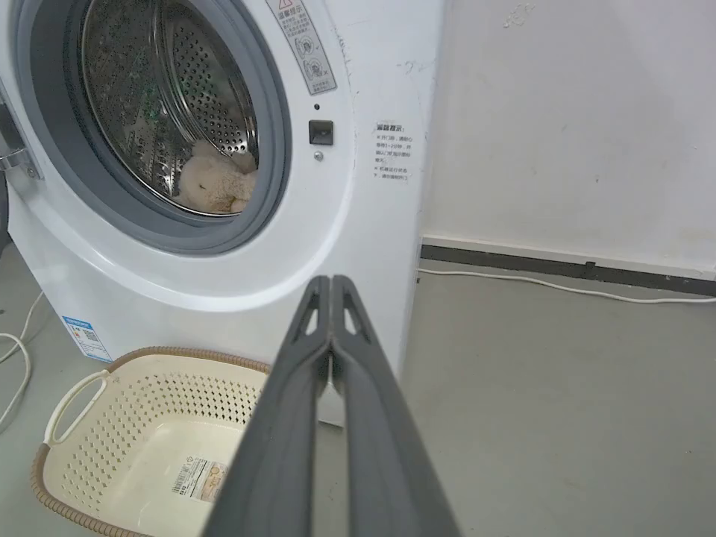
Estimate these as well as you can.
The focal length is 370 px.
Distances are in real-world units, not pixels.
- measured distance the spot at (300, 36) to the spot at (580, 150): 69.2 cm
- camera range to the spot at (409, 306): 40.8 cm
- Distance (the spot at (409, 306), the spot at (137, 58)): 50.3 cm
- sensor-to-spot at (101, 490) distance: 48.3 cm
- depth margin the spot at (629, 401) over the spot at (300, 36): 37.9 cm
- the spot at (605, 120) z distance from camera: 73.0 cm
